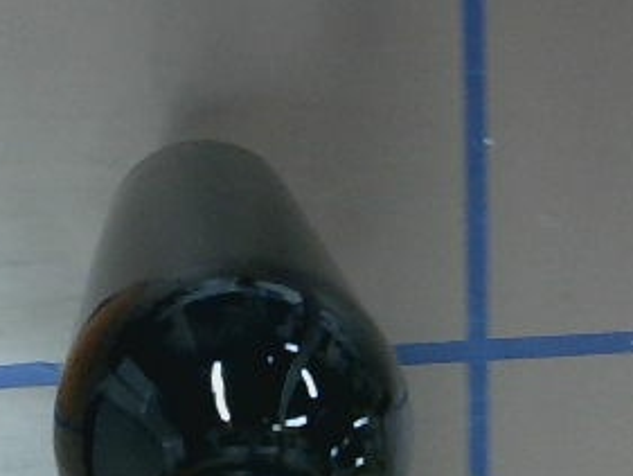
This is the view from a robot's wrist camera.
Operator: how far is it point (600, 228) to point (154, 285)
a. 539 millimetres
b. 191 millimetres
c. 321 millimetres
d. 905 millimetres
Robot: c
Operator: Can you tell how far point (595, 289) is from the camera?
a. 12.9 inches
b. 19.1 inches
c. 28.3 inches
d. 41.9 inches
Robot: b
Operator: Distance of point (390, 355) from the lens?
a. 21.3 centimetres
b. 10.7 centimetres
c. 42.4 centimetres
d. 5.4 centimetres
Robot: a
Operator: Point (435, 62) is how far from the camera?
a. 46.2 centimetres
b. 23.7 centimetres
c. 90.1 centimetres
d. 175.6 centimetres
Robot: a
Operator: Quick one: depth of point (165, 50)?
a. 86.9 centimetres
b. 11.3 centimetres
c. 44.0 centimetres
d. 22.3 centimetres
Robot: c
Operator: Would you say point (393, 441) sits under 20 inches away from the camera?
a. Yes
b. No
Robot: a
